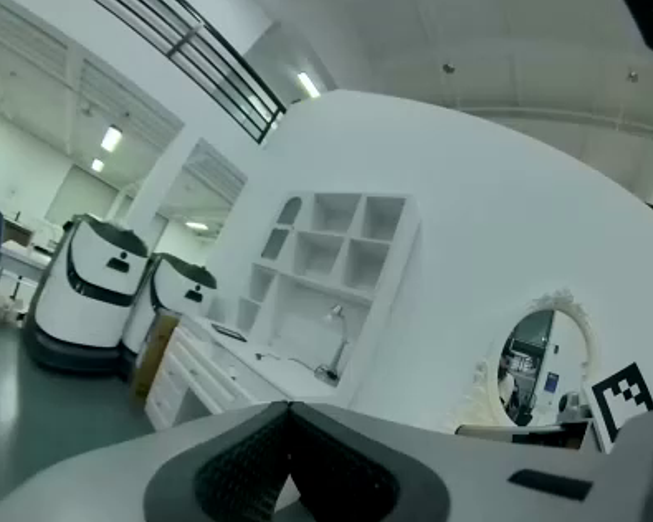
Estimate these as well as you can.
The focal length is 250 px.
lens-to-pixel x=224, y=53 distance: 2.40 meters
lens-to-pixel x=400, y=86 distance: 4.31 meters
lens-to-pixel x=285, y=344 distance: 1.63 meters
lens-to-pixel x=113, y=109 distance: 2.34 meters
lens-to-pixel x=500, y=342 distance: 1.11 meters
